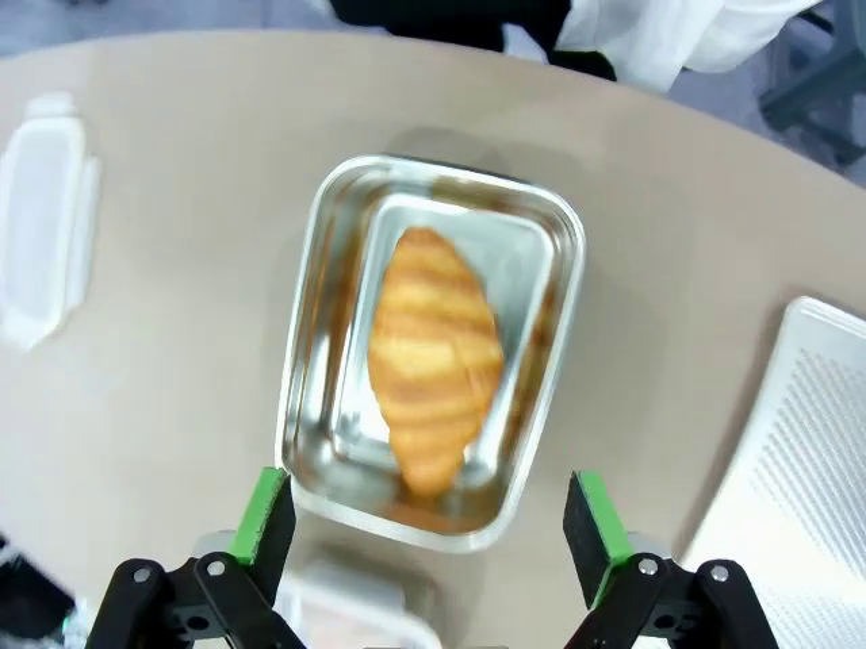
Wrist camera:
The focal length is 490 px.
Before I go further, how long is the golden croissant?
approx. 12.8 cm

Please check if the golden croissant's width goes beyond 4.3 cm.
yes

If you measured straight from the golden croissant at [433, 356] to the perforated metal tray at [813, 431] with a ruler, what would you get?
approx. 24.8 cm

